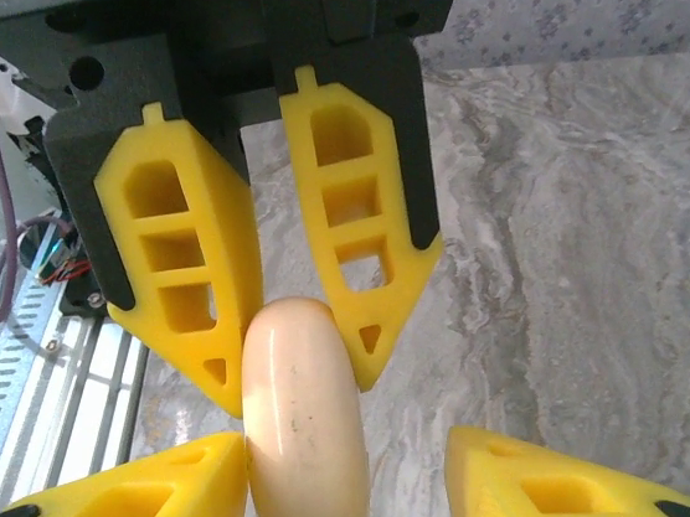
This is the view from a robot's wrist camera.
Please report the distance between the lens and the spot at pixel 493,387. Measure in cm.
Its depth is about 37.2 cm.

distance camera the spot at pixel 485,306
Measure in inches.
16.5 in, roughly.

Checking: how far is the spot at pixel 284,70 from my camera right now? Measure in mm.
Maybe 87 mm.

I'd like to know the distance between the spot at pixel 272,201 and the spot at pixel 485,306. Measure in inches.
About 9.5 in apart.

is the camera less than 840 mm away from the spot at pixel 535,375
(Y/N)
Y

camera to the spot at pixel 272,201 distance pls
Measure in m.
Looks like 0.511 m.

